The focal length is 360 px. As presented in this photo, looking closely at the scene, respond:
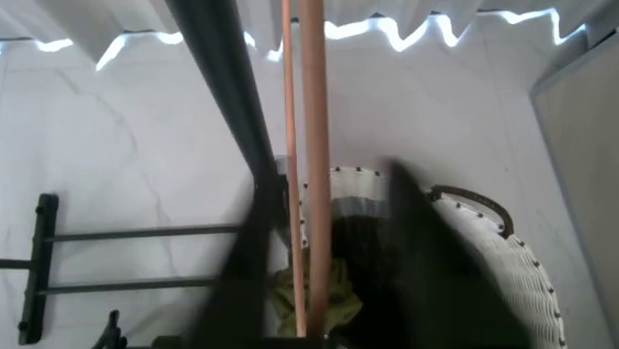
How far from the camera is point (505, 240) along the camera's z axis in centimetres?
59.9

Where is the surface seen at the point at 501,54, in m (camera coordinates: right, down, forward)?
(0.668, -0.418, 1.231)

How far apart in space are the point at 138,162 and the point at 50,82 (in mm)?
420

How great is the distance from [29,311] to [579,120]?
1652mm

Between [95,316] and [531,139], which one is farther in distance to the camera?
[531,139]

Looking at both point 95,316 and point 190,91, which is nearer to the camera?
point 95,316

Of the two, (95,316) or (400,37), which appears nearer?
(95,316)

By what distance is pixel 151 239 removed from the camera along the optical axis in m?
1.018

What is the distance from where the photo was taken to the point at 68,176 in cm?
106.7

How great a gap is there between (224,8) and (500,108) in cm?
127.9

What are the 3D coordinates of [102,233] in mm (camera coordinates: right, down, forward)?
(-608, 172, 1015)

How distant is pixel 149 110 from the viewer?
1127mm

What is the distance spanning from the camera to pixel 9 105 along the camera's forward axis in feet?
3.656

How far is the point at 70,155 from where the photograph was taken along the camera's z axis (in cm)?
108.3

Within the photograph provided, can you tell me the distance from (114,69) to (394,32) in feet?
3.135

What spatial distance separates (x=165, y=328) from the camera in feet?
3.156

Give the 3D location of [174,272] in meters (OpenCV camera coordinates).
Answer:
(-0.387, 0.281, 0.997)

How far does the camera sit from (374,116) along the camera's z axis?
1150mm

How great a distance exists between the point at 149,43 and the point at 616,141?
142.4 cm

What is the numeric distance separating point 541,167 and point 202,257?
3.588ft

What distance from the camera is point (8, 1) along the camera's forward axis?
974 millimetres
